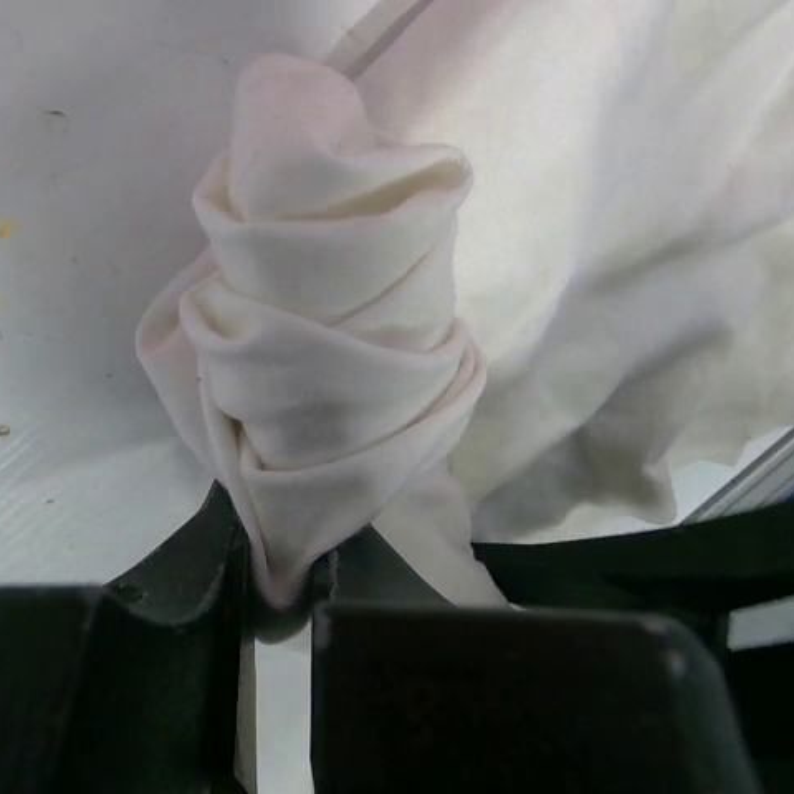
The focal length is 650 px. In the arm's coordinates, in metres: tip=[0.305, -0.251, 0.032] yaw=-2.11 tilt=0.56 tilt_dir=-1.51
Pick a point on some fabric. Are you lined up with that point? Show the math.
Fabric: at (649, 260)
Where the gripper would land: (268, 436)
Offset right in the image ≈ 0.115 m
Offset up in the image ≈ 0.030 m
Image right, in the arm's axes = (cos(yaw), sin(yaw)) = (cos(-2.11), sin(-2.11)) = (-0.513, -0.858)
Image up, in the arm's axes = (-sin(yaw), cos(yaw)) = (0.858, -0.513)
Move = offset right × image right + offset up × image up = 0.115 × (-0.513, -0.858) + 0.030 × (0.858, -0.513) = (-0.033, -0.114) m
Target = tip + move = (0.305, -0.251) + (-0.033, -0.114) = (0.272, -0.365) m
Distance to move = √((-0.033)² + (-0.114)²) = 0.119 m
Lined up (within 0.02 m)? 0.119 ≥ 0.02, so no
